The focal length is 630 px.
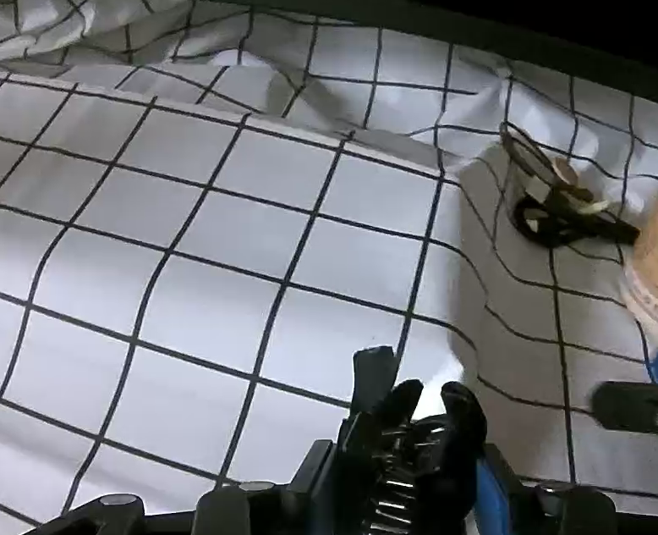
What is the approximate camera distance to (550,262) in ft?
1.079

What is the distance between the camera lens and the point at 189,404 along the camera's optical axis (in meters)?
0.221

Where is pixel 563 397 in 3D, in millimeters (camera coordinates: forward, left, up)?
(250, -99, -54)

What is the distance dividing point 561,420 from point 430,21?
0.701ft

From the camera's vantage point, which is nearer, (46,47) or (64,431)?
(64,431)

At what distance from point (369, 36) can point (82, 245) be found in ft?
0.822

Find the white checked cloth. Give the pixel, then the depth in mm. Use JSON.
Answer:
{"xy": [62, 273], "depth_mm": 236}

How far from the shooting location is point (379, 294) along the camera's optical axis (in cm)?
24.0

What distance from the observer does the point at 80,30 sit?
0.372 meters

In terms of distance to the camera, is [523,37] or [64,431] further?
[523,37]

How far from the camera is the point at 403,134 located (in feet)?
1.278

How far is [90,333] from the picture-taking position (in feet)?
0.749

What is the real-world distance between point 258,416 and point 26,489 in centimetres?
9.0

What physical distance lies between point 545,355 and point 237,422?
139mm

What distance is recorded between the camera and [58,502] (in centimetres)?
19.3

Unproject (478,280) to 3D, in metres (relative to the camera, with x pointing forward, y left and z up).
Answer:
(0.265, -0.063, -0.005)

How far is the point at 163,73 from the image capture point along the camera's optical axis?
356mm

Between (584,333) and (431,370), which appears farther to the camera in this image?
(584,333)
